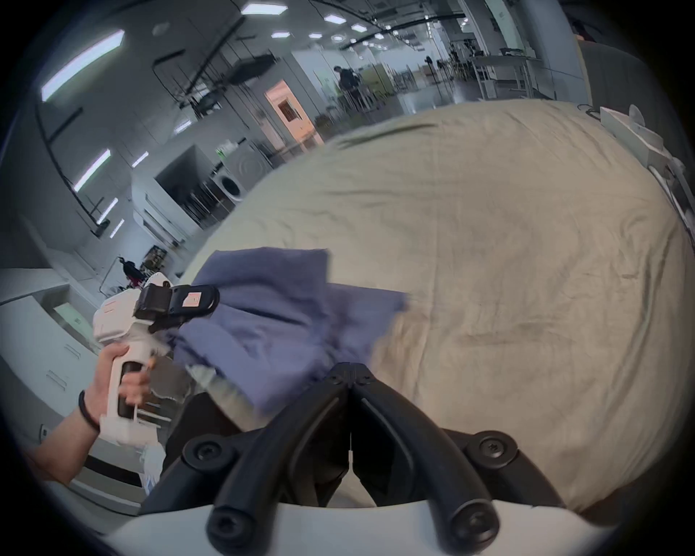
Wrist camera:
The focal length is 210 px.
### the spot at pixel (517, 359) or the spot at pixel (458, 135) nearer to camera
It looks like the spot at pixel (517, 359) is nearer.

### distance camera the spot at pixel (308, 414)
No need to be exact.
It's 63 millimeters away.

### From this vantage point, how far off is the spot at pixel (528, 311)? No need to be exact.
The spot at pixel (528, 311) sits about 126 millimeters away.

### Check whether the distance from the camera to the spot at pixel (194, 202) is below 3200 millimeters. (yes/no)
No.

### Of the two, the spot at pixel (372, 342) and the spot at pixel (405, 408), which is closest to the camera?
The spot at pixel (405, 408) is the nearer one.

